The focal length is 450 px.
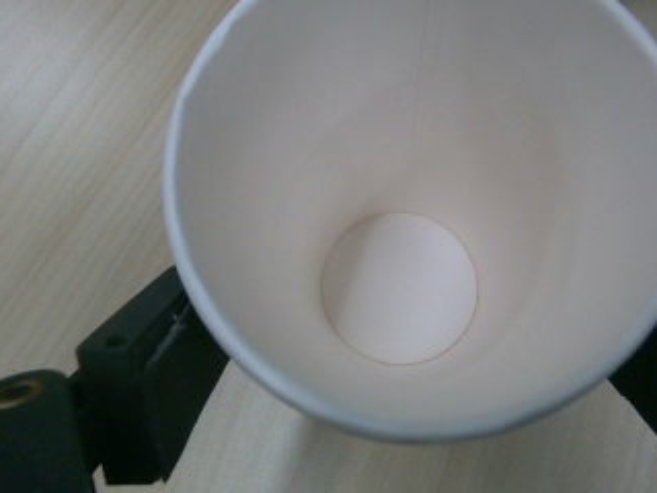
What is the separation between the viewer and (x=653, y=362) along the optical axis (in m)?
0.069

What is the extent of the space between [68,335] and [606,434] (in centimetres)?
20.7

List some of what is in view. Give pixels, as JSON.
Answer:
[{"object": "cup", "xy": [413, 206]}]

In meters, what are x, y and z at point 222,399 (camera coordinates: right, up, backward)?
(-0.039, -0.057, -0.170)

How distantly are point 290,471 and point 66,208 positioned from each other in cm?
14.5

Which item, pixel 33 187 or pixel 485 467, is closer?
pixel 485 467

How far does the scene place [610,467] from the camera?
0.149 m

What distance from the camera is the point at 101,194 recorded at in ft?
0.663

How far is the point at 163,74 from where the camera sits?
0.219 meters

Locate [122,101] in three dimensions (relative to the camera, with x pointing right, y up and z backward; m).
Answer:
(-0.096, 0.068, -0.217)

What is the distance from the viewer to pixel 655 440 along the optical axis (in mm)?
149

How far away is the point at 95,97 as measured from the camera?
22.0 centimetres

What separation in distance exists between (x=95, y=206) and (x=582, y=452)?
21.7 cm

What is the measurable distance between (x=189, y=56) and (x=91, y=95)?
0.050m

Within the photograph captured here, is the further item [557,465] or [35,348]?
[35,348]

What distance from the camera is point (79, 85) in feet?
0.733

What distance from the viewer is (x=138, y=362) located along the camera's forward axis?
6.3 cm
